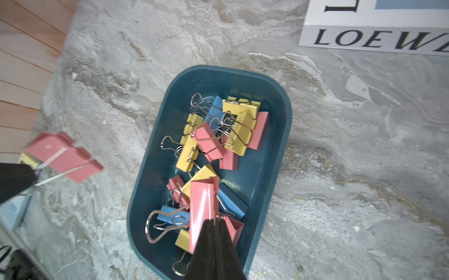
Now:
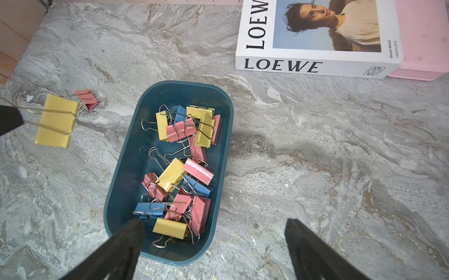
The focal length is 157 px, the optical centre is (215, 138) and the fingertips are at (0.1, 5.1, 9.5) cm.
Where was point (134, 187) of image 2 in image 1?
[160, 188]
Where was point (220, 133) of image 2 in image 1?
[265, 138]
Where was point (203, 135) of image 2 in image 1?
[238, 139]
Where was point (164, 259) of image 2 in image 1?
out of view
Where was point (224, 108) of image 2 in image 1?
[274, 104]
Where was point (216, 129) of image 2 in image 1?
[260, 131]
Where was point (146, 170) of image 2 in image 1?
[173, 170]
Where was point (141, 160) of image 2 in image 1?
[168, 159]
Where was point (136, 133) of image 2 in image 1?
[162, 130]
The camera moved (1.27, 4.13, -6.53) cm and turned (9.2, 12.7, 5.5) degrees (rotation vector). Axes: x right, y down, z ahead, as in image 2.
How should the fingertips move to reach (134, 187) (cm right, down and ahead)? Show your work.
Match in image 1: (160, 188)
Lens distortion: small
Without the rotation = (160, 188) rotated by (-9.2, -12.7, -5.5) degrees = (118, 233)
Shift in y = 233 - 187 = 46 px
Pixels from centre = 233 - 138 = 95 px
Depth = (focal length × move down - pixels from centre × move ahead) / shift = (157 × 4.13 - 95 × (-6.53)) / 46 = (648.41 - (-620.35)) / 46 = 1268.76 / 46 = 27.6 cm
Right of the camera ≈ -14.2 cm
Down from the camera ≈ 8.1 cm
Offset = (right, down, depth) - fingertips = (-14.2, 8.1, 27.6) - (0.1, 5.1, 9.5) = (-14.3, 3.0, 18.1) cm
Would the fingertips close on that exact spot? no
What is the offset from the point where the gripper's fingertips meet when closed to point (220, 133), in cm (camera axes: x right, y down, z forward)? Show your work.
Match in image 1: (265, 138)
Lens distortion: small
Without the rotation = (265, 138) rotated by (-9.2, -12.7, -5.5) degrees = (230, 160)
Shift in y = 160 - 133 = 27 px
Pixels from centre = 160 - 138 = 22 px
Depth = (focal length × move down - pixels from centre × move ahead) / shift = (157 × 4.13 - 22 × (-6.53)) / 27 = (648.41 - (-143.66)) / 27 = 792.07 / 27 = 29.3 cm
Right of the camera = (x - centre x) × depth / focal length = (220 - 215) × 29.3 / 157 = 0.9 cm
Down from the camera = (y - centre y) × depth / focal length = (133 - 138) × 29.3 / 157 = -0.9 cm
Offset = (right, down, depth) - fingertips = (0.9, -0.9, 29.3) - (0.1, 5.1, 9.5) = (0.8, -6.0, 19.8) cm
Would the fingertips close on that exact spot? no
